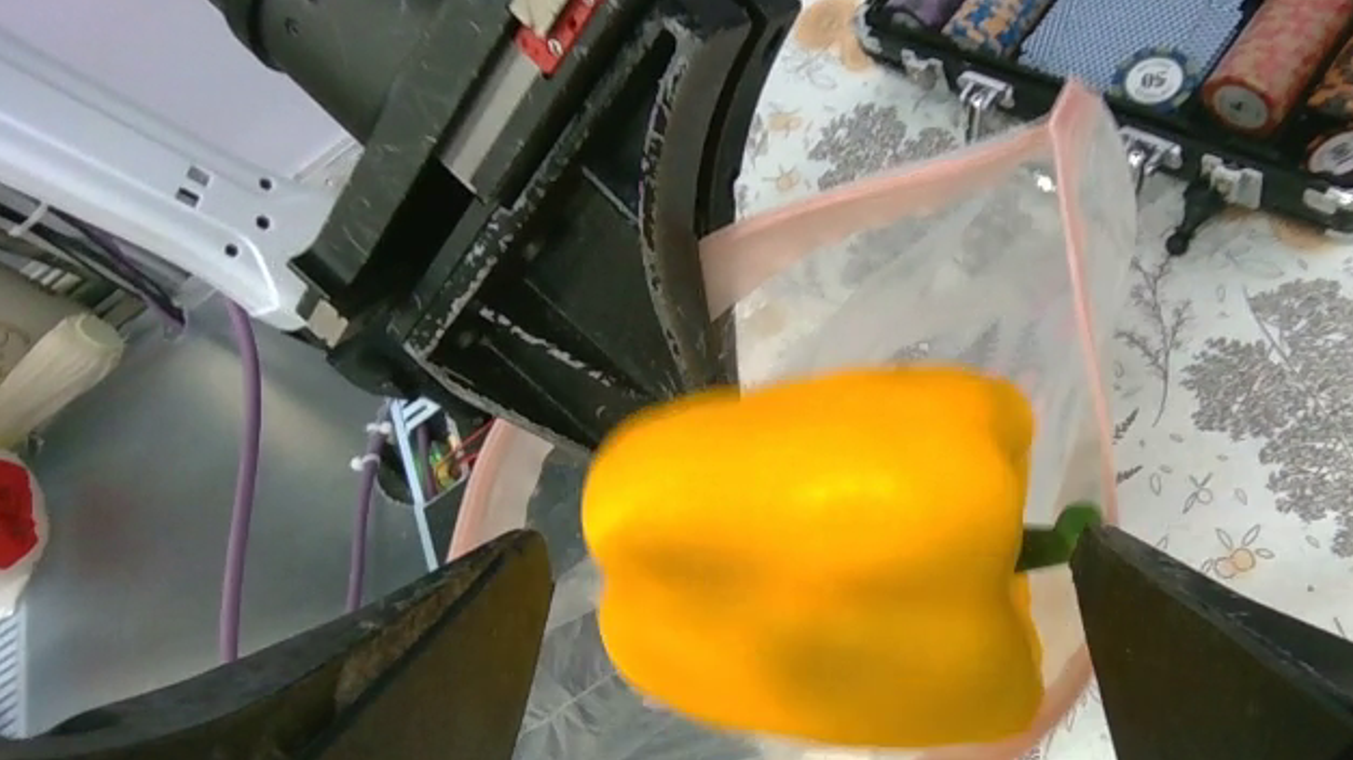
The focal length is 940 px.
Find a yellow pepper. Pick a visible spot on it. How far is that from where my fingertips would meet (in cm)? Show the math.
Where the fingertips would meet: pixel (810, 544), depth ≈ 14.9 cm
Yellow pepper: pixel (803, 506), depth ≈ 14.6 cm
Ahead = object depth - fingertip depth = 14.6 - 14.9 = -0.3 cm
Right of the fingertips ≈ -0.1 cm
Down from the fingertips ≈ -0.6 cm
Distance = sqrt(ahead^2 + right^2 + down^2) = sqrt((-0.3)^2 + (-0.1)^2 + (-0.6)^2) = 0.7 cm
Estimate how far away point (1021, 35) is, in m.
0.500
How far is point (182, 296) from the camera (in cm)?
73.0
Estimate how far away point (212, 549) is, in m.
0.624
